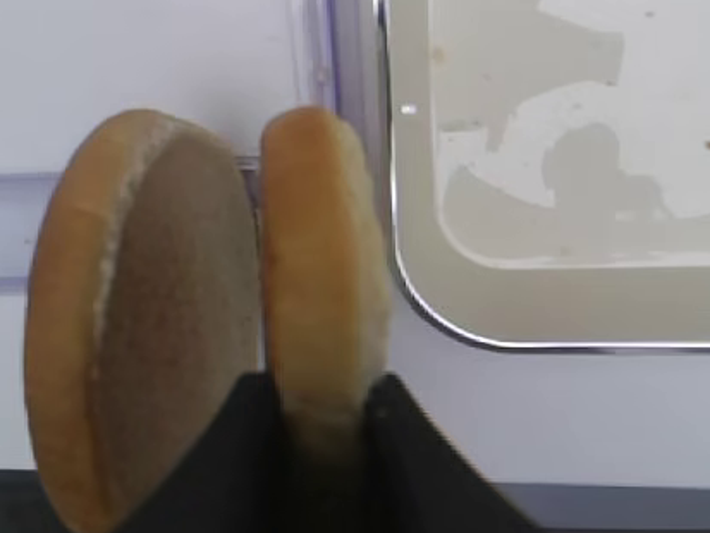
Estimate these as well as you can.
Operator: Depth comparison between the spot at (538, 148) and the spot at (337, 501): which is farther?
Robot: the spot at (538, 148)
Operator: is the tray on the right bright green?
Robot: No, it's silvery grey.
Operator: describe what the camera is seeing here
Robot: Two pieces of bread bun are at the dark gripper fingers, next to a shiny metal tray on a pale surface.
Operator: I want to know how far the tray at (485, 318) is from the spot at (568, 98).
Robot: about 2.2 inches
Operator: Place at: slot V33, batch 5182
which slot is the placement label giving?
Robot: Slot V33
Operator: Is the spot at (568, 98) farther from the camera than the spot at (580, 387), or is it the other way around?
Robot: the spot at (580, 387)
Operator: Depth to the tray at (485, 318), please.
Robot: about 8.2 inches
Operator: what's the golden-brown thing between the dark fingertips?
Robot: It's a piece of bread bun.
